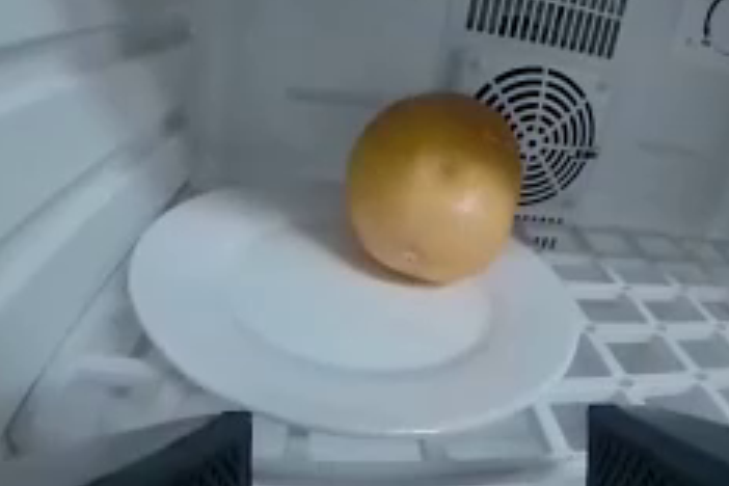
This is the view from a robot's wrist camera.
Q: need width of the round yellow-orange food
(Unit: centimetres) No need to be exact.
A: ~6 cm.
Q: Give an estimate of the distance between the round yellow-orange food located at x=431, y=191 and the white plate located at x=350, y=322. (Unit: centimetres) No need to be exact.
A: ~5 cm.
Q: Could you estimate how far the white plate is from the camera in centimetres? No need to be exact.
A: ~15 cm.
Q: What's the depth of the round yellow-orange food in this frame in centimetres? No need to be exact.
A: ~15 cm.
